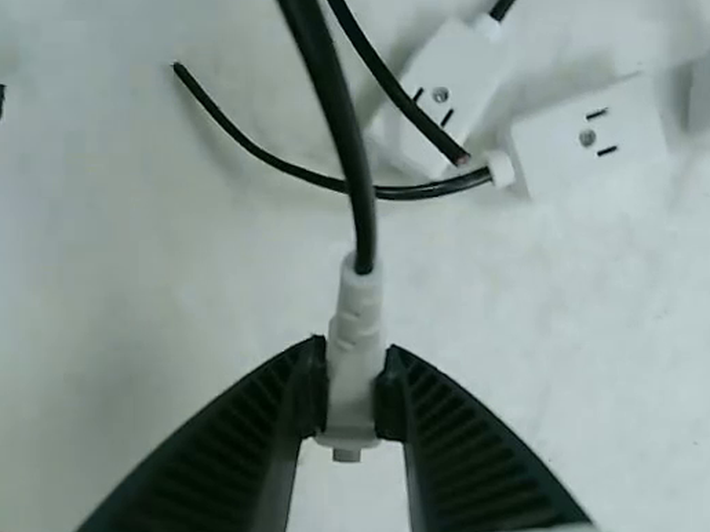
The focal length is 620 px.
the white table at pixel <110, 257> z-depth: 237 mm
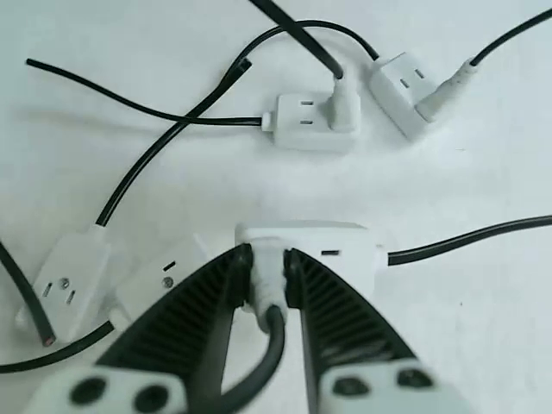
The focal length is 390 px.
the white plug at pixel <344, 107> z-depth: 207 mm
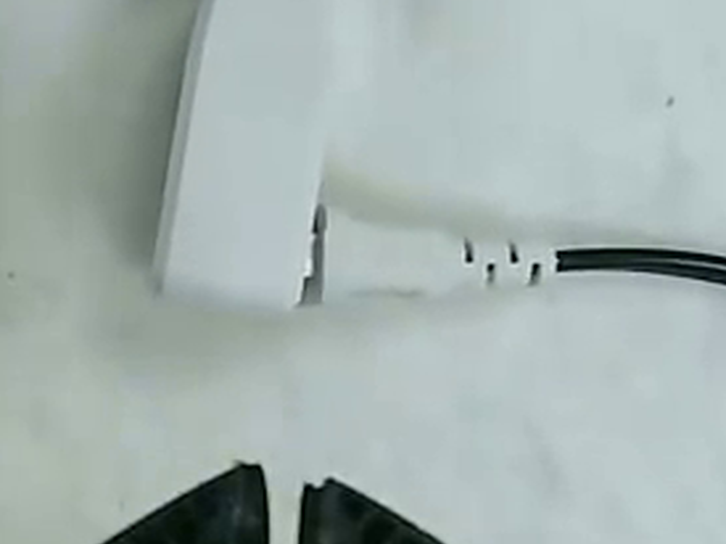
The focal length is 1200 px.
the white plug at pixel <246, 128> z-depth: 164 mm
